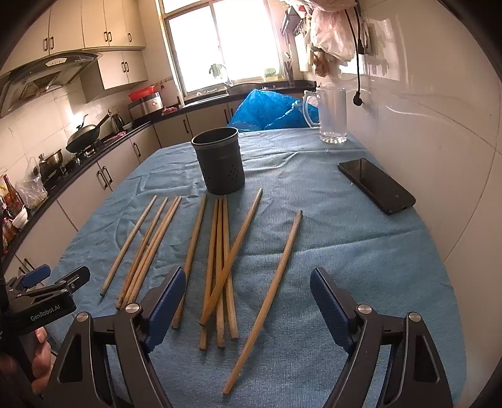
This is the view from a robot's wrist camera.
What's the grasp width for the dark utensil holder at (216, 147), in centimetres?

That'd be about 7.1 centimeters.

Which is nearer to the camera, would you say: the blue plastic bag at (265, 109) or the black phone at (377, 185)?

The black phone, I think.

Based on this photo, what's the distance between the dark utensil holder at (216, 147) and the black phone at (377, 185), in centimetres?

approx 27.5 centimeters

